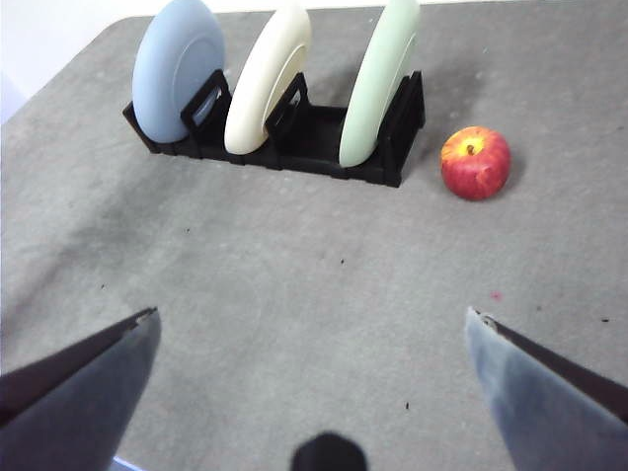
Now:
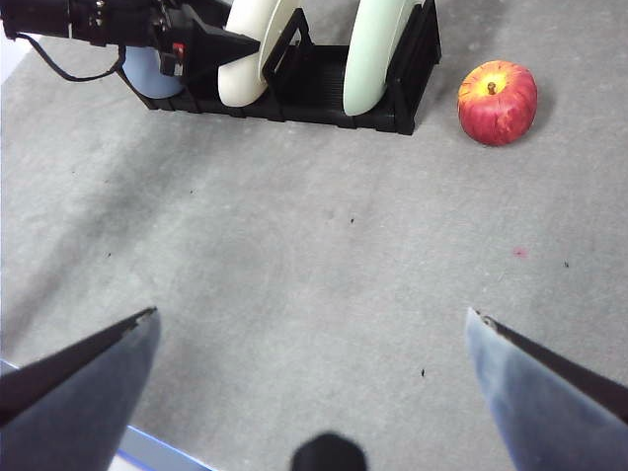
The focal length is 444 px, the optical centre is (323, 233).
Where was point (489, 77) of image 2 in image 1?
[468, 140]
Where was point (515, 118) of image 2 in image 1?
[491, 176]
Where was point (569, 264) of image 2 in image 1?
[541, 307]
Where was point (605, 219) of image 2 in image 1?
[572, 268]
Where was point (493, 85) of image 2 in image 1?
[471, 147]
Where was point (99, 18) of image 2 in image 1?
moved
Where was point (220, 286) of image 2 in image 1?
[213, 320]
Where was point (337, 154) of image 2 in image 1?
[329, 201]
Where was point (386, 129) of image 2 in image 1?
[375, 181]
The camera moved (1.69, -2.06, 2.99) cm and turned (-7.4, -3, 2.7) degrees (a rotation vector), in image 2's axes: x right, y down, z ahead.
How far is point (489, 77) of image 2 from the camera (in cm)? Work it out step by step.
Match in image 1: (468, 140)
Lens distortion: small
Without the rotation = (468, 140) rotated by (7.4, 3, -2.7) degrees = (494, 68)
Shift in y = 68 - 77 = -9 px, too small to triangulate
Depth by eye ~ 40.5 cm
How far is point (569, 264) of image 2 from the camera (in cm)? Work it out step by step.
Match in image 1: (541, 307)
Lens distortion: small
Without the rotation = (541, 307) rotated by (7.4, 3, -2.7) degrees = (570, 239)
Shift in y = 239 - 264 = -25 px
Pixels from centre = 239 - 233 = 6 px
Depth = (focal length * move down - pixels from centre * move ahead) / shift = (444 * (-2.06) - 6 * 2.99) / (-25) = (-914.64 - 17.94) / (-25) = -932.58 / (-25) = 37.3 cm
